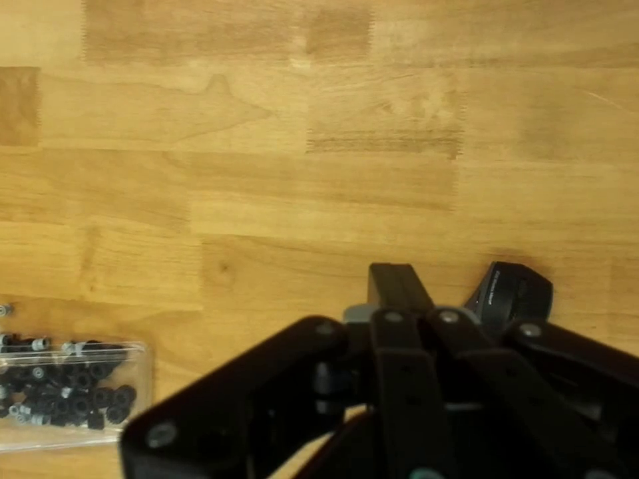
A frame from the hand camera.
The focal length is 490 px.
Operator: What distance is point [352, 48] from the camera at? Give it in centimetres. Round it.
Robot: 43
Operator: What depth does the camera see point [333, 283] at? Give it in centimetres. Round it.
Robot: 46
Operator: Depth of point [614, 30] from the viewer? Give it in centimetres. Round it.
Robot: 41
Operator: the depth at point [279, 220]? Give it in centimetres. Round it.
Robot: 46
Operator: Determine whether point [231, 449] is positioned farther from the camera than point [68, 63]. (yes/no)
Robot: No.
